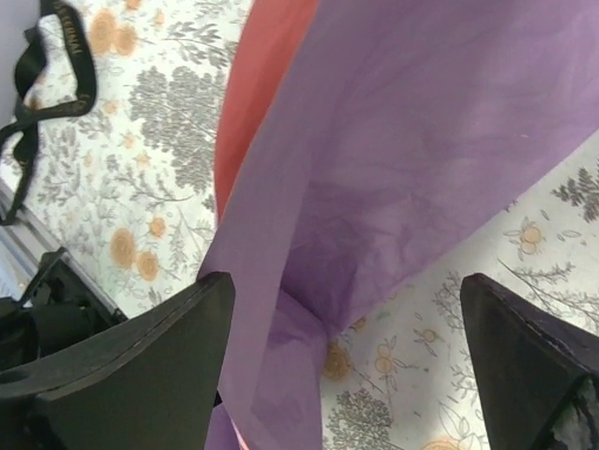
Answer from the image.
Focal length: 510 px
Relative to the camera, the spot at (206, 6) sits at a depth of 44.6 cm.
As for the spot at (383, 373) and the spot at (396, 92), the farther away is the spot at (383, 373).
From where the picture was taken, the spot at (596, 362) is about 7.7 cm away.
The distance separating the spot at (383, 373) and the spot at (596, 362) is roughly 28.8 cm.
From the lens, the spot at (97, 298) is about 54.6 cm away.
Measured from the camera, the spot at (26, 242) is 62.7 cm away.
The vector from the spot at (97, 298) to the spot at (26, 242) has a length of 14.8 cm.
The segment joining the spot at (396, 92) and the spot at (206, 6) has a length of 22.8 cm.
